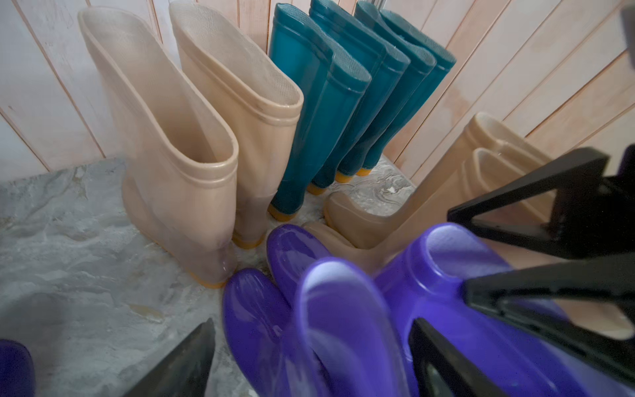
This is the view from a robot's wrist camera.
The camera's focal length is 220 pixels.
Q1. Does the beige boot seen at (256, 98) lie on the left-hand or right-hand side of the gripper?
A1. Left, I think.

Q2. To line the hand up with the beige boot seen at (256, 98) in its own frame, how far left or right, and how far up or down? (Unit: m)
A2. The alignment correction needed for the beige boot seen at (256, 98) in the gripper's frame is 0.039 m to the left and 0.079 m up.

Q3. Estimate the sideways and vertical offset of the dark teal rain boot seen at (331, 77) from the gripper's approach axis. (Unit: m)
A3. It's 0.021 m to the right and 0.092 m up.

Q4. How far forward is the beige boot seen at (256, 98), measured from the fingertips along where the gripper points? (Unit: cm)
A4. Approx. 11.0 cm.

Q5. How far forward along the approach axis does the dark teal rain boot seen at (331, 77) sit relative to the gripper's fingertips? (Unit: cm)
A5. Around 19.8 cm forward.

